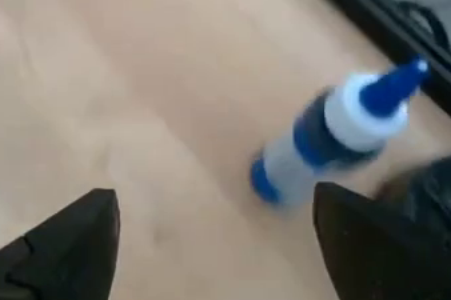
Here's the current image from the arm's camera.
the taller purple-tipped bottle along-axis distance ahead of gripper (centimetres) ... 5.8
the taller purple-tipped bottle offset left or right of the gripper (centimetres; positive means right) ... +5.2
